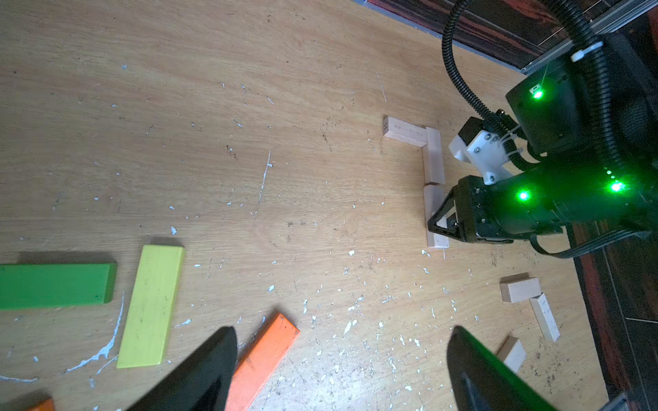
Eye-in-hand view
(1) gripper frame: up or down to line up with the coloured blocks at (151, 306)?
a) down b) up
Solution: a) down
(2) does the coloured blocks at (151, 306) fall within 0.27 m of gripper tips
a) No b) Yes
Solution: b) Yes
